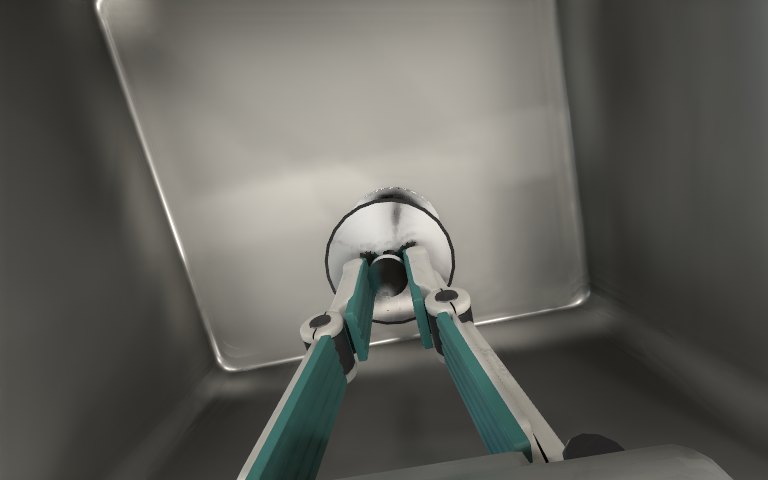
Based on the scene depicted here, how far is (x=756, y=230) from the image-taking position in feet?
0.473

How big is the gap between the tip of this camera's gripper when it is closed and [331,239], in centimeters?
5.1

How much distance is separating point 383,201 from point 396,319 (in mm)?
75

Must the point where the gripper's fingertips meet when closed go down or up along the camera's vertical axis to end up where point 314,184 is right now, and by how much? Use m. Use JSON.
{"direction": "up", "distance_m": 0.073}

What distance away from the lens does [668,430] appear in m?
0.162

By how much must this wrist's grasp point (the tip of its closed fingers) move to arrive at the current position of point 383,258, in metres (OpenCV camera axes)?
(-0.003, -0.015, 0.002)

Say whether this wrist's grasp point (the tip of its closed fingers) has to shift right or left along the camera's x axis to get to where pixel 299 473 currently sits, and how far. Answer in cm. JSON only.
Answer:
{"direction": "left", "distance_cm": 2.5}

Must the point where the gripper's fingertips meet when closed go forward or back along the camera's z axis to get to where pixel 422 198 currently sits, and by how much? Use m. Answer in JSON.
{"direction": "forward", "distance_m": 0.116}

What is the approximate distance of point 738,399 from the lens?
0.164m

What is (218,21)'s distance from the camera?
26.7cm

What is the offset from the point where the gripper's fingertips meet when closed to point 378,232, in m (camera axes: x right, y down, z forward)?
(-0.006, -0.029, 0.024)

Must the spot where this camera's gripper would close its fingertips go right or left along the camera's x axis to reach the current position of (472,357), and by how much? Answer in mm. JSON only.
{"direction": "right", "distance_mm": 22}

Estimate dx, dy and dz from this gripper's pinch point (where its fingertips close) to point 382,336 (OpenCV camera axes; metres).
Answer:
(-0.004, 0.068, 0.142)

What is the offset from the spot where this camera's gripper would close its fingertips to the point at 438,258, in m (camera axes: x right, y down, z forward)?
(0.030, -0.013, 0.027)

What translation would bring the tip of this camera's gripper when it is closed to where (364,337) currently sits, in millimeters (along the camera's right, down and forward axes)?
(-11, 17, -33)

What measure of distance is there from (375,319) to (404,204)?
0.246 feet

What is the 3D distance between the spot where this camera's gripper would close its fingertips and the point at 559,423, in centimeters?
12.2

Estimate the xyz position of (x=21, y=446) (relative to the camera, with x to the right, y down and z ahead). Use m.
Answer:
(-0.181, 0.103, 0.164)

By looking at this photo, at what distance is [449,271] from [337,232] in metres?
0.072

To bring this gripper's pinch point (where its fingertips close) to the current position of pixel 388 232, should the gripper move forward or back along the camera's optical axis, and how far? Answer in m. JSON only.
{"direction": "forward", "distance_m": 0.024}
